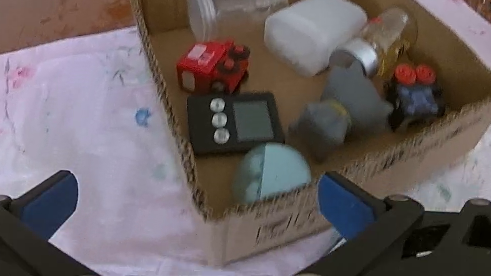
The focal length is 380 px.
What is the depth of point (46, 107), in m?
0.33
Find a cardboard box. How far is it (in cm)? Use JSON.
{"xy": [388, 162], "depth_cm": 19.5}
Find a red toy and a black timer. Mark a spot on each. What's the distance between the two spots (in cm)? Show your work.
Red toy: pixel (215, 66), depth ≈ 29.8 cm
Black timer: pixel (223, 123), depth ≈ 27.3 cm
Offset across the image ≈ 4.3 cm
Depth offset = 29.8 - 27.3 = 2.5 cm
Straight-line distance = sqrt(offset across the image^2 + depth offset^2) = sqrt(4.3^2 + 2.5^2) = 5.0 cm
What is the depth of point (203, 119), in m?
0.28
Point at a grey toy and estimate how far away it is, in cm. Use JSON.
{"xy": [352, 107], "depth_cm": 24.8}
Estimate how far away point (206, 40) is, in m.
0.35
